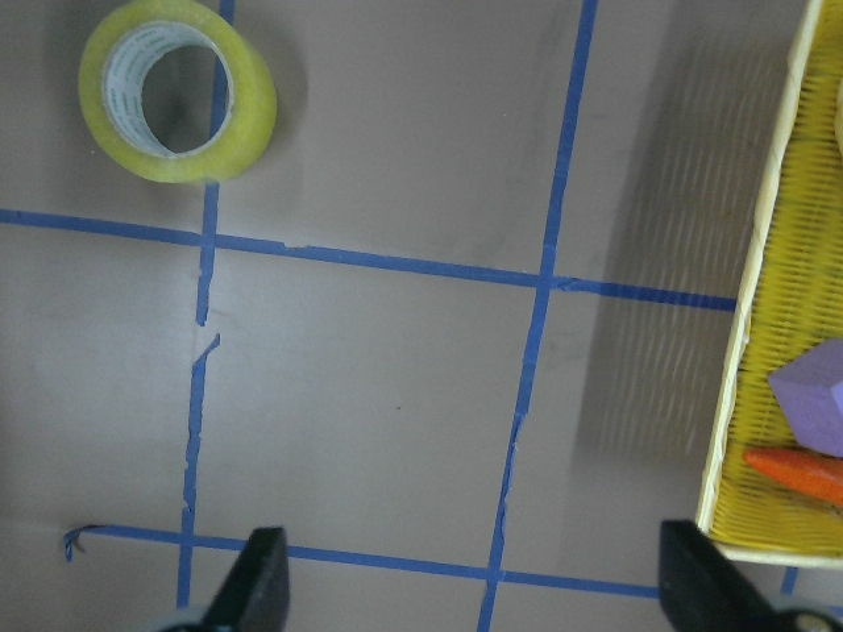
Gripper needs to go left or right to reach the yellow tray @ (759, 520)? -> Pretty sure it's right.
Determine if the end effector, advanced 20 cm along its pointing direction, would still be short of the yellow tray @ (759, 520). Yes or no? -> Yes
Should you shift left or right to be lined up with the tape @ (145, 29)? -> Left, no doubt.
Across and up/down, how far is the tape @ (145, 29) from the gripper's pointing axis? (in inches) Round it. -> It's 7 in left and 8 in up in the gripper's frame.
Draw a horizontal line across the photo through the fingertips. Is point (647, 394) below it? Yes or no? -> No.
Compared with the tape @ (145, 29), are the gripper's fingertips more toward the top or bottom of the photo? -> The gripper's fingertips are closer to the bottom edge than the tape @ (145, 29).
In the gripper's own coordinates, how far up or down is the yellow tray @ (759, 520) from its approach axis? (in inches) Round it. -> Move 4 in down.
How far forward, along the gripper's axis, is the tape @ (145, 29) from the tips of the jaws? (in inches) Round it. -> Still 9 in.
